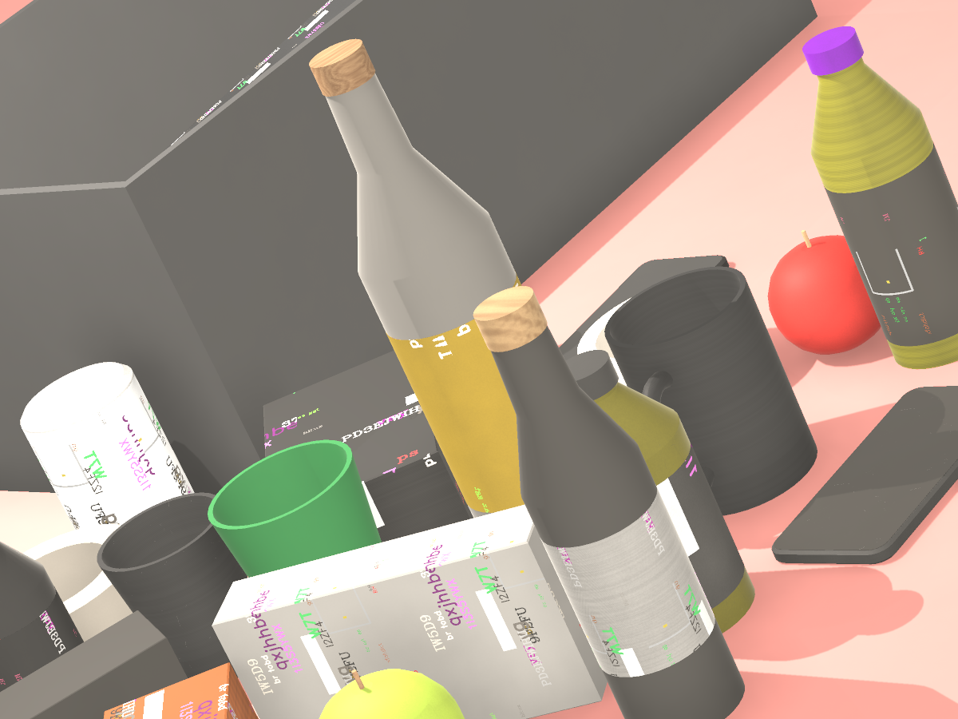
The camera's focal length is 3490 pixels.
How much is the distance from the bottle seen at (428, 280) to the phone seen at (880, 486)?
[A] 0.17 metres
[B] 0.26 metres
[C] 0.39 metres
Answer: B
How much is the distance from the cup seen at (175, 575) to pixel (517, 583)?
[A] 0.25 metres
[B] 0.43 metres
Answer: A
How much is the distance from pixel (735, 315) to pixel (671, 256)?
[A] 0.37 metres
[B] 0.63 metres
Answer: A
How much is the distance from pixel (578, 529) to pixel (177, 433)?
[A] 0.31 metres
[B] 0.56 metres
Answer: B
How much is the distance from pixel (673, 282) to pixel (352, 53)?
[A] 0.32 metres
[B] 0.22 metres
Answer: B
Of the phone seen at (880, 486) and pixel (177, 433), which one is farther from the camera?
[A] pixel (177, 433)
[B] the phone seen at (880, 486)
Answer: A
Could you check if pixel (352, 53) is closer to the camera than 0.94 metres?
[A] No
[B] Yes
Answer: A
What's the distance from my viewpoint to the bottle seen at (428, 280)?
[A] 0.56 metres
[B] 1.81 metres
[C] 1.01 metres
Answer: B
